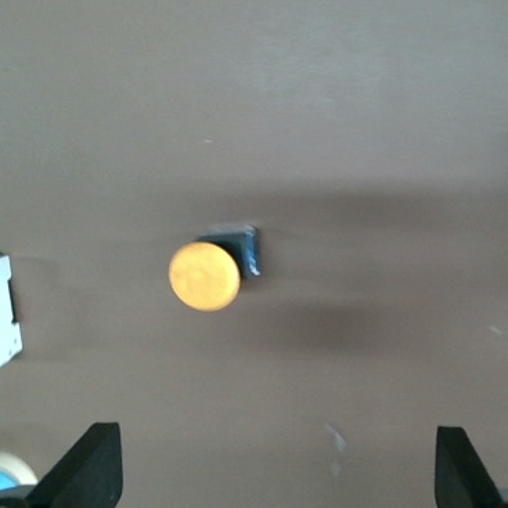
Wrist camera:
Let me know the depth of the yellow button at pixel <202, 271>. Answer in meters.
approx. 0.299 meters
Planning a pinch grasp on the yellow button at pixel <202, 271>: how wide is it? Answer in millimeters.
approx. 40 millimeters
